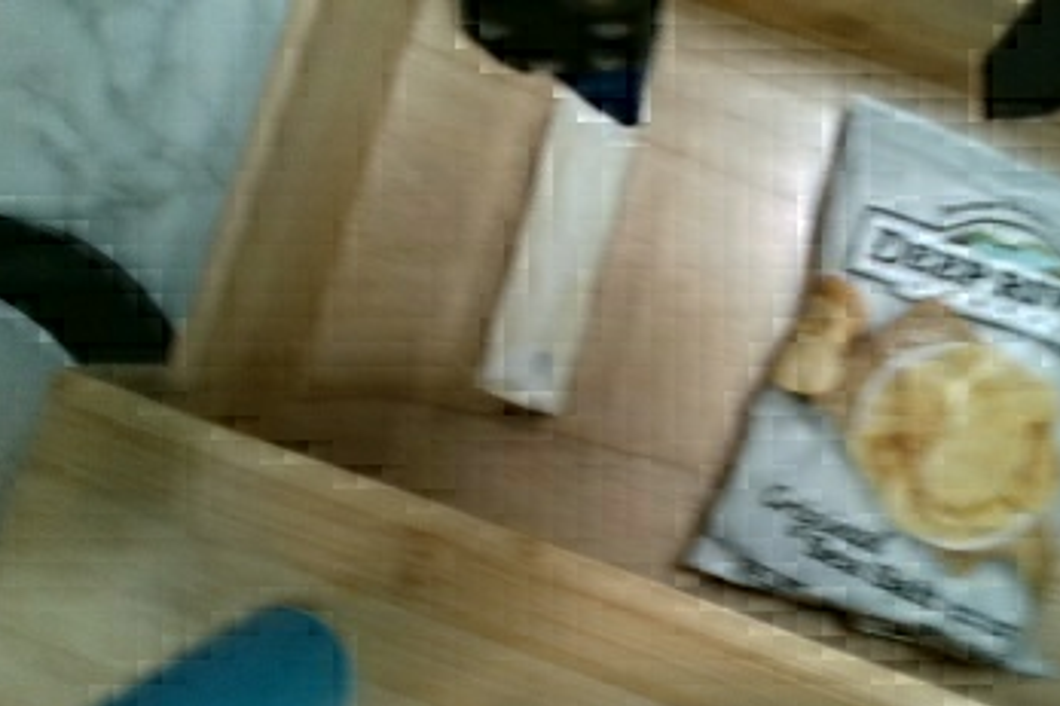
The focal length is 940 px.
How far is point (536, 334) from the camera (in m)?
0.337
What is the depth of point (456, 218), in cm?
37.1
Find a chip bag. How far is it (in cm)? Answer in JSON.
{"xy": [994, 291], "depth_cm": 32.9}
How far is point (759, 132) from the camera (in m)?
0.368
